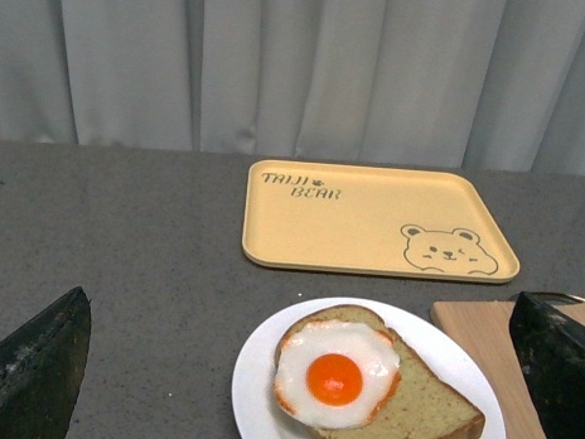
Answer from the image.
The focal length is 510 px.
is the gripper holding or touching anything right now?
No, the jaws are open and not holding anything.
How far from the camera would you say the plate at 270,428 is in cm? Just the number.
36.0
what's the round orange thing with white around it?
It's the yolk of a fried egg.
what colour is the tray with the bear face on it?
The tray is a pale yellow.
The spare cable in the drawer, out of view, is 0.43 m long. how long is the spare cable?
0.43 m
